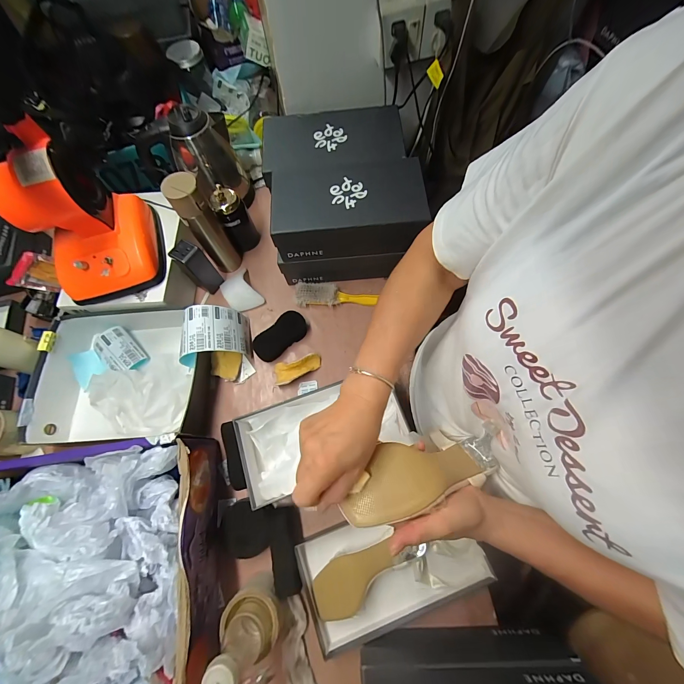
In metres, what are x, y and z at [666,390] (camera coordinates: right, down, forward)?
(0.177, 0.026, 0.161)

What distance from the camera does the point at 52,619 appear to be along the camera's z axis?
38.3 cm

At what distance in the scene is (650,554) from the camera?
0.186 meters

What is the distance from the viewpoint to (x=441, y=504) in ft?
0.966

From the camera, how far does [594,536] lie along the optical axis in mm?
213

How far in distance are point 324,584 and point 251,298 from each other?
571 millimetres

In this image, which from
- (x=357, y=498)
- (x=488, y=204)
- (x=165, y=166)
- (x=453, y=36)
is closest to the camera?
(x=488, y=204)

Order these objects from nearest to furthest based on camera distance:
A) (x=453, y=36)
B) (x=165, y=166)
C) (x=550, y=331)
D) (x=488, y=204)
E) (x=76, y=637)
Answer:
(x=550, y=331) < (x=488, y=204) < (x=76, y=637) < (x=453, y=36) < (x=165, y=166)

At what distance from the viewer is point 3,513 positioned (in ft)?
1.435

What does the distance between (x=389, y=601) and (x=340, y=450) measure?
1.375ft

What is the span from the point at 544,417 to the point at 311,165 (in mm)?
587

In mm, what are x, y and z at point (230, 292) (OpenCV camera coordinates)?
(-253, -113, 670)

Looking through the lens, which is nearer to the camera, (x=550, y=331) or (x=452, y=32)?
(x=550, y=331)

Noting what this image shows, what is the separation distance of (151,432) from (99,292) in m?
0.290

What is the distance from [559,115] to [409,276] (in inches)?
6.95

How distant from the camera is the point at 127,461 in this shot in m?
0.440

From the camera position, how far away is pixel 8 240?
26.34 inches

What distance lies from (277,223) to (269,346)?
0.261 meters

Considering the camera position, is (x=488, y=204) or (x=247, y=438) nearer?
(x=488, y=204)

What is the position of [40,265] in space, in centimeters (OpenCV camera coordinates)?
(-66.5, -16.9, 65.2)

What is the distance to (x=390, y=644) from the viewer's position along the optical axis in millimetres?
454

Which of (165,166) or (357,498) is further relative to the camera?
(165,166)

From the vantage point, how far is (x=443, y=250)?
1.004 feet
